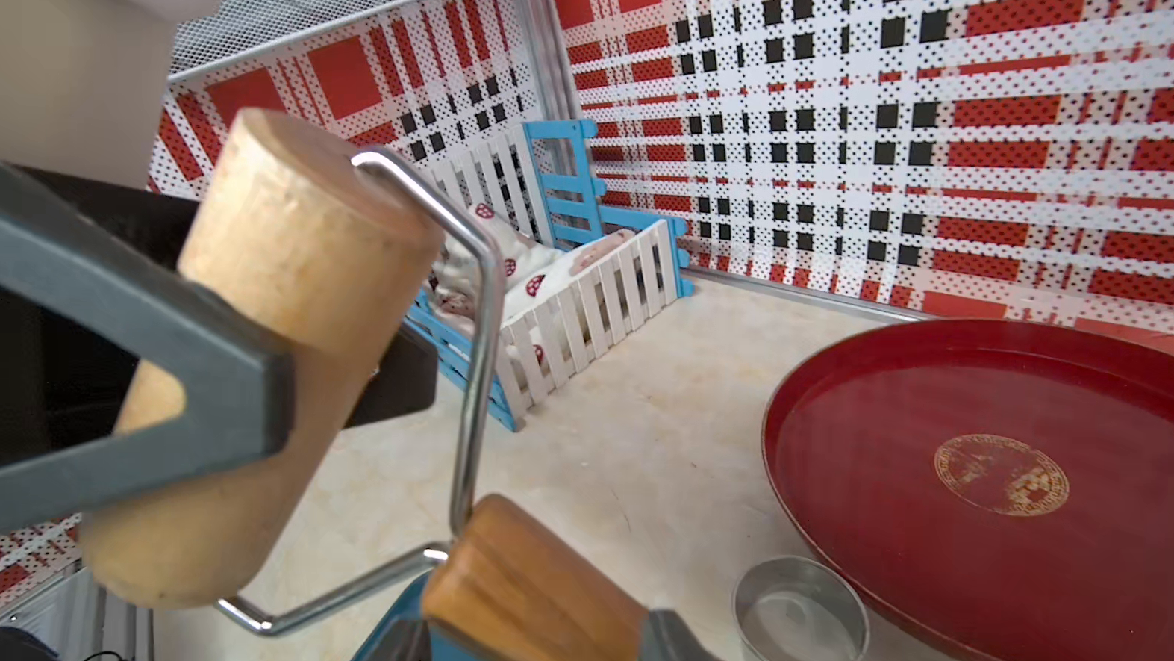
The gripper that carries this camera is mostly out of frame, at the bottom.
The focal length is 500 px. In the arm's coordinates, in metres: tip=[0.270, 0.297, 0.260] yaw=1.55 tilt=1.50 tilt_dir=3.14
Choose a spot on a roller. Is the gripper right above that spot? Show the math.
Roller: pixel (311, 237)
Spot straight below the gripper: (531, 652)
Gap right in the picture: about -0.017 m
Gap up in the picture: about 0.023 m
Picture right, in the arm's axes = (cos(yaw), sin(yaw)) = (cos(1.55), sin(1.55)) = (0.021, 1.000)
Picture up, in the arm's axes = (-sin(yaw), cos(yaw)) = (-1.000, 0.021)
Move = gap right * picture right + gap up * picture up = -0.017 * (0.021, 1.000) + 0.023 * (-1.000, 0.021) = (-0.023, -0.017) m
Target = tip + move = (0.270, 0.297) + (-0.023, -0.017) = (0.247, 0.280) m
Length of the move = sqrt((-0.023)^2 + (-0.017)^2) = 0.029 m
Lined up (within 0.02 m)? 0.029 >= 0.02, so no
